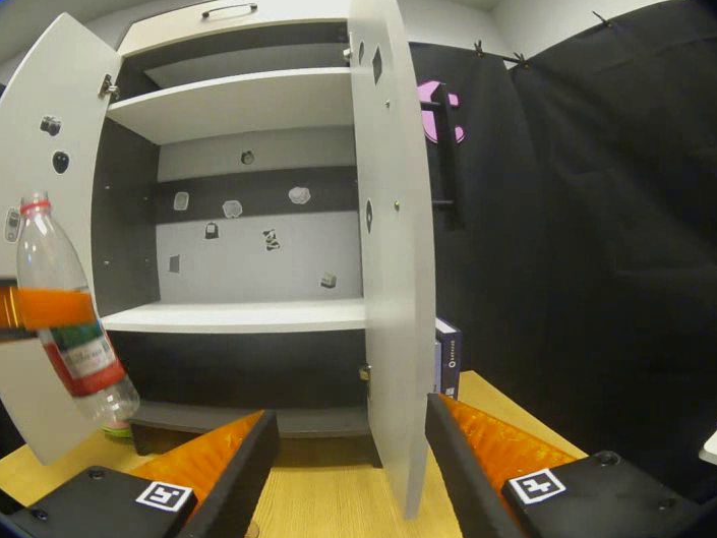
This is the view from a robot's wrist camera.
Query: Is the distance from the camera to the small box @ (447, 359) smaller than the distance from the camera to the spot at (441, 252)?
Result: yes
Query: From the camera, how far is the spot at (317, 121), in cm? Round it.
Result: approx. 69cm
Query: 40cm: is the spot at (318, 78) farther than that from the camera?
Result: yes
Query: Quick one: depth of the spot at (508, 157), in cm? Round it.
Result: approx. 99cm
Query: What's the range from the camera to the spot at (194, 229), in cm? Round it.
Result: approx. 72cm
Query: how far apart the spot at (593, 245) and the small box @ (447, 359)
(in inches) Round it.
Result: approx. 27in
